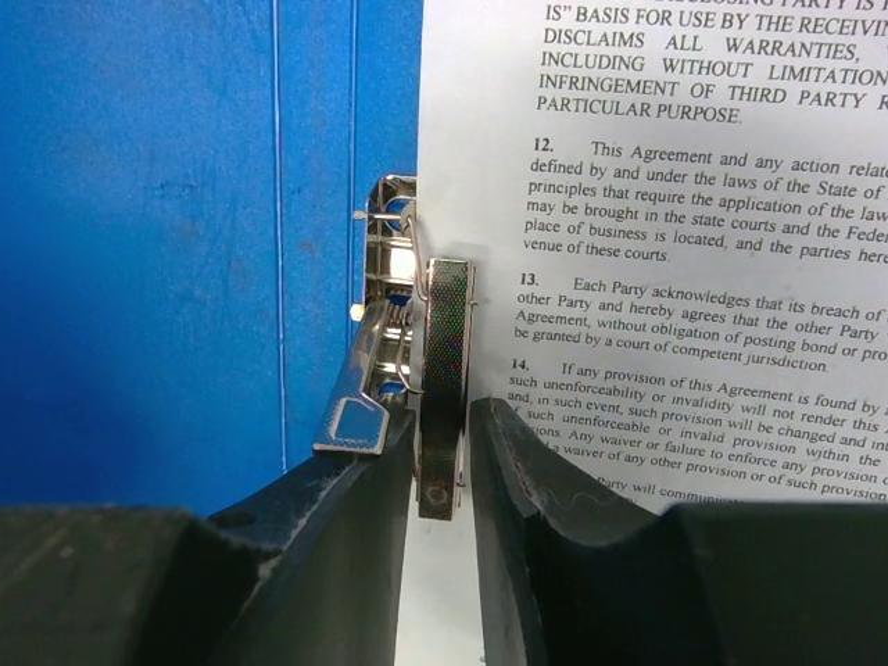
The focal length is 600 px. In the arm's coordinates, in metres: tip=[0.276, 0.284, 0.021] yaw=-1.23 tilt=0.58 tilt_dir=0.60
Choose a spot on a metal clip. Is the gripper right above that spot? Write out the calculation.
Metal clip: pixel (441, 347)
Spot straight below the gripper: (439, 402)
Gap right in the image ≈ 0.001 m
Gap up in the image ≈ 0.014 m
Image right, in the arm's axes = (cos(yaw), sin(yaw)) = (cos(-1.23), sin(-1.23)) = (0.334, -0.942)
Image up, in the arm's axes = (-sin(yaw), cos(yaw)) = (0.942, 0.334)
Move = gap right × image right + gap up × image up = 0.001 × (0.334, -0.942) + 0.014 × (0.942, 0.334) = (0.014, 0.004) m
New position = tip + move = (0.276, 0.284) + (0.014, 0.004) = (0.290, 0.288) m
Length of the move = √(0.014² + 0.004²) = 0.015 m
Lined up (within 0.02 m)? 0.015 < 0.02, so yes
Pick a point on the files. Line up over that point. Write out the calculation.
Files: pixel (769, 207)
Spot straight below the gripper: (439, 402)
Gap right in the image ≈ 0.071 m
Gap up in the image ≈ 0.049 m
Image right, in the arm's axes = (cos(yaw), sin(yaw)) = (cos(-1.23), sin(-1.23)) = (0.334, -0.942)
Image up, in the arm's axes = (-sin(yaw), cos(yaw)) = (0.942, 0.334)
Move = gap right × image right + gap up × image up = 0.071 × (0.334, -0.942) + 0.049 × (0.942, 0.334) = (0.070, -0.051) m
New position = tip + move = (0.276, 0.284) + (0.070, -0.051) = (0.346, 0.233) m
Length of the move = √(0.070² + (-0.051)²) = 0.087 m
Lined up already (within 0.02 m)? 0.087 ≥ 0.02, so no
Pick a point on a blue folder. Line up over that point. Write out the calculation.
Blue folder: pixel (75, 207)
Spot straight below the gripper: (439, 402)
Gap right in the image ≈ -0.102 m
Gap up in the image ≈ 0.046 m
Image right, in the arm's axes = (cos(yaw), sin(yaw)) = (cos(-1.23), sin(-1.23)) = (0.334, -0.942)
Image up, in the arm's axes = (-sin(yaw), cos(yaw)) = (0.942, 0.334)
Move = gap right × image right + gap up × image up = -0.102 × (0.334, -0.942) + 0.046 × (0.942, 0.334) = (0.009, 0.111) m
New position = tip + move = (0.276, 0.284) + (0.009, 0.111) = (0.285, 0.395) m
Length of the move = √(0.009² + 0.111²) = 0.111 m
Lined up already (within 0.02 m)? 0.111 ≥ 0.02, so no
